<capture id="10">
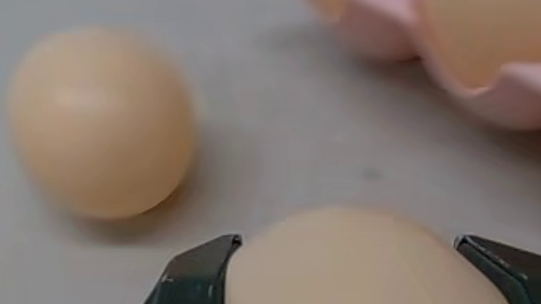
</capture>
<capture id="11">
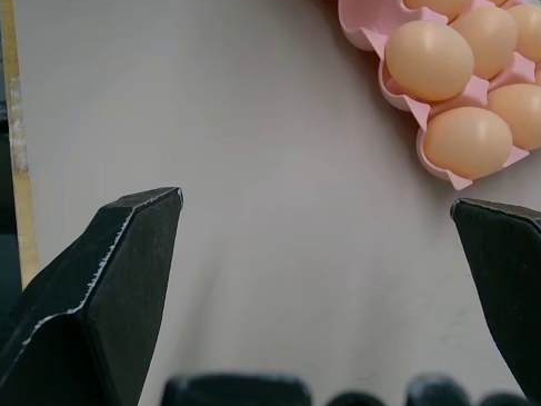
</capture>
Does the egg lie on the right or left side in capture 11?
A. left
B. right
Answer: B
